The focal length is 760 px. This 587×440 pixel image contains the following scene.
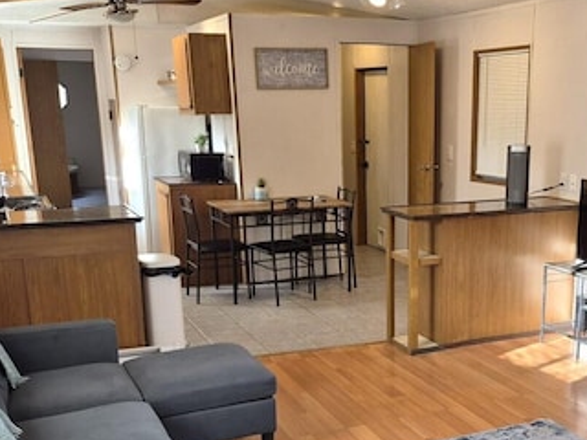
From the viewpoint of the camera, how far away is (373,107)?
8.75 meters

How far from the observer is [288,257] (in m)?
7.40

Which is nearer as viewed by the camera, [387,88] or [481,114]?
[481,114]

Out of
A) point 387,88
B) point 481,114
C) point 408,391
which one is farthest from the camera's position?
point 387,88

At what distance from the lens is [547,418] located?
3.91 metres

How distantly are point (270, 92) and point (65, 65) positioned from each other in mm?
6432

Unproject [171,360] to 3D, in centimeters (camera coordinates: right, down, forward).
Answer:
(-58, 68, 372)

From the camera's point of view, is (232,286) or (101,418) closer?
(101,418)

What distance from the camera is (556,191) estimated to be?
5646 millimetres

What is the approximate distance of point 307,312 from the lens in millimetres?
6236

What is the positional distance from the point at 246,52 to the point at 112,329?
398cm

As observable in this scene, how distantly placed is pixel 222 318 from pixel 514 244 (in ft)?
7.92

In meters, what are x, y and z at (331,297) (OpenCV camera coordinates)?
(0.34, 0.69, 6.69)

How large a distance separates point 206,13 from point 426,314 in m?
4.87

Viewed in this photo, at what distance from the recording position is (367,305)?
21.0 feet

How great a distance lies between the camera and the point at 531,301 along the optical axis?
17.5 ft

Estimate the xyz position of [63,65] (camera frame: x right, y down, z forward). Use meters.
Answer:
(-3.47, -2.33, 12.66)

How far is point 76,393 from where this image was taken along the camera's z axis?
331 centimetres

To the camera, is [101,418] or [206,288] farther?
[206,288]

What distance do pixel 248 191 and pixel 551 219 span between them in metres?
3.08

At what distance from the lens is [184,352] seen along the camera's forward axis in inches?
150

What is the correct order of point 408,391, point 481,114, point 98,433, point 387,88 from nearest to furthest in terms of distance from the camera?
point 98,433 → point 408,391 → point 481,114 → point 387,88

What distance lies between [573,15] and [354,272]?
3.14 meters
